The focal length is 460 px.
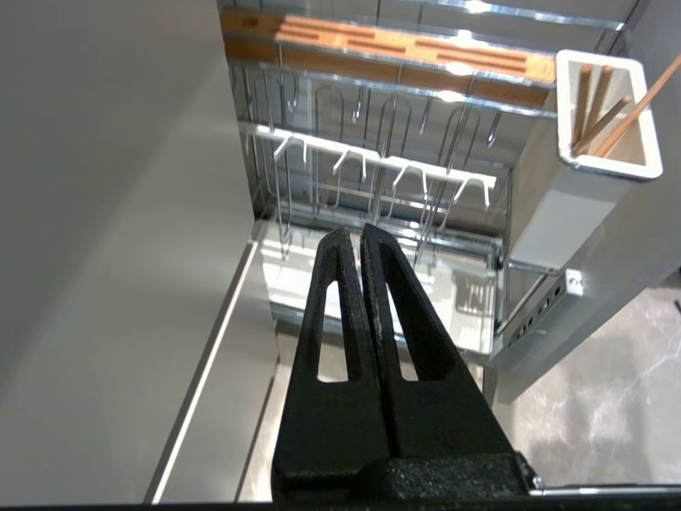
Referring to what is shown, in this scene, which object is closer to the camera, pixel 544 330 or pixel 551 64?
pixel 551 64

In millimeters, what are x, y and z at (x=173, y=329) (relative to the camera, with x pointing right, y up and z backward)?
(-123, -55, -331)

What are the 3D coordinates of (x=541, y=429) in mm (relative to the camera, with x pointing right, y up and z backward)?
(349, -304, -814)

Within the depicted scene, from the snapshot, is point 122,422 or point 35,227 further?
point 122,422

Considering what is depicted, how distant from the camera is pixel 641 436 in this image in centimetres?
81.7

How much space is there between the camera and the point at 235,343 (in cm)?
49.7

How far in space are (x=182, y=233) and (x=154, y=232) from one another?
0.04 m

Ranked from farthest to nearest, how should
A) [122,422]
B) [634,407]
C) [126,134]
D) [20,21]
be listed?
[634,407] > [122,422] > [126,134] > [20,21]

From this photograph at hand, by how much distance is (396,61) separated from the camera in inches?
18.54

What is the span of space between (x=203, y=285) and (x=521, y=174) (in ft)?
1.25

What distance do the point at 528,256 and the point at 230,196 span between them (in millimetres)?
321

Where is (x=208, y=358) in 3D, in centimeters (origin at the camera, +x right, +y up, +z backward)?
(-12.5, -9.7, -42.7)

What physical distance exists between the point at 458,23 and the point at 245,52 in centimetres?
32.2

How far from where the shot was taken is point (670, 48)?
1.565 ft

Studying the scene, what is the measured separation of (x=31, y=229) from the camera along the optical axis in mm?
174

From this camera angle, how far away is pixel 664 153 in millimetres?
434

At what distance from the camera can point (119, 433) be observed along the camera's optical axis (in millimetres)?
287

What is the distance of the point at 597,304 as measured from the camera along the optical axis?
0.49 metres

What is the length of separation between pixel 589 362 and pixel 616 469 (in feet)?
0.60

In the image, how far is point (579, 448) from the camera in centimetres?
80.1

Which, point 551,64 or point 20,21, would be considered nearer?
point 20,21

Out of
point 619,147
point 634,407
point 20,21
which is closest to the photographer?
point 20,21

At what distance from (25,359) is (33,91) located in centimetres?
11.0
